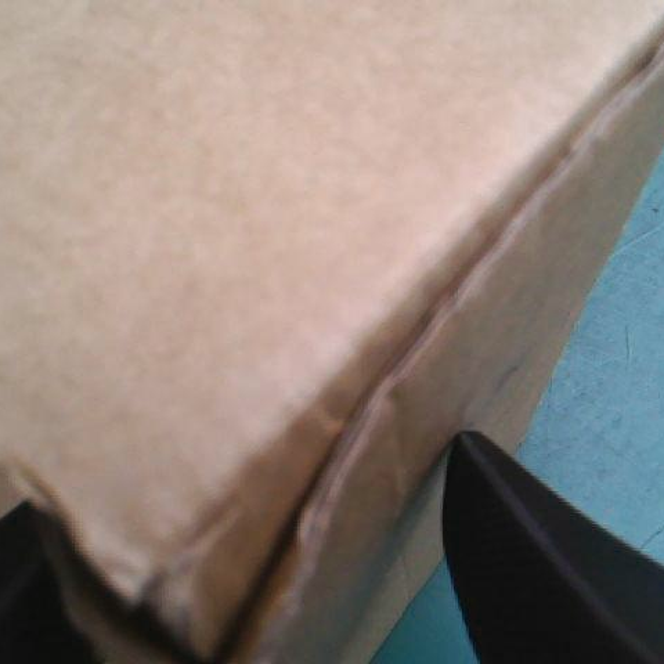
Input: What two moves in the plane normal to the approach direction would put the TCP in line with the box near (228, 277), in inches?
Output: 0.3 in left; 1.9 in up
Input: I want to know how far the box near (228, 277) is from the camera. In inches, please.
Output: Approx. 3.1 in
